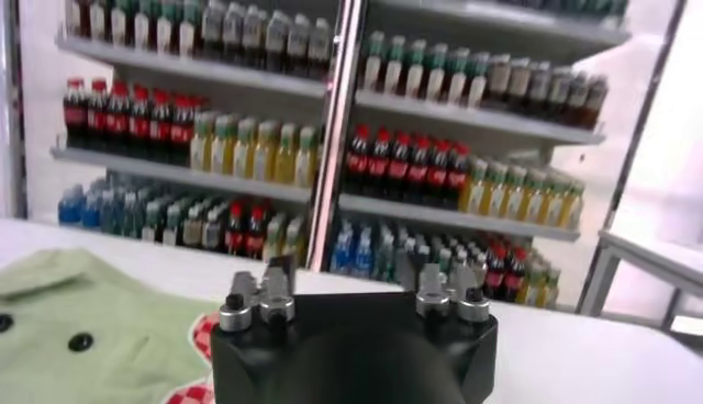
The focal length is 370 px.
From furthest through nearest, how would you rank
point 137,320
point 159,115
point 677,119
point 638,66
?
point 677,119 → point 638,66 → point 159,115 → point 137,320

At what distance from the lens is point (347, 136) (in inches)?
47.54

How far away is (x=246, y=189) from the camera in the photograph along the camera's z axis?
4.115 feet

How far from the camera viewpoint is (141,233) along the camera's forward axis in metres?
1.31

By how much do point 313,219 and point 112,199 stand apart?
728mm

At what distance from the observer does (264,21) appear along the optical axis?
3.982 ft

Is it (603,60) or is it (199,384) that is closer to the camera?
(199,384)

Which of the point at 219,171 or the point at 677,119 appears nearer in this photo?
the point at 219,171

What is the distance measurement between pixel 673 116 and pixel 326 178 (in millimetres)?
1879

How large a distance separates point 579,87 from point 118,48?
1.55 metres

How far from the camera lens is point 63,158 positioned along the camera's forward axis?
1.23 m

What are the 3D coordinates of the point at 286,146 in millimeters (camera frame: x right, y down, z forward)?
(-242, -208, 1271)

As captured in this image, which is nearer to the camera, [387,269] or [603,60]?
[387,269]

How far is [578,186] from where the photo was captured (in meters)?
1.29

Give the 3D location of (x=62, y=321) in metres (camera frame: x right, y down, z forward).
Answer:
(-0.229, 0.089, 0.281)

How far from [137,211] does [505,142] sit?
149.1 cm

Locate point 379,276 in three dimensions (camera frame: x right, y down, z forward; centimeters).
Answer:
(8.8, 25.5, 133.6)

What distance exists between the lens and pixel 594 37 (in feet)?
4.03

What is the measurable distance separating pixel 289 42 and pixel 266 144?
34.9 centimetres

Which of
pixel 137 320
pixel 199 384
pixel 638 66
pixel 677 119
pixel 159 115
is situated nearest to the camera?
pixel 199 384

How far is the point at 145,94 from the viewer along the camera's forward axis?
4.204 ft

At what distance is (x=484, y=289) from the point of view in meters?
1.35

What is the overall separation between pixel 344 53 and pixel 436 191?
564 millimetres
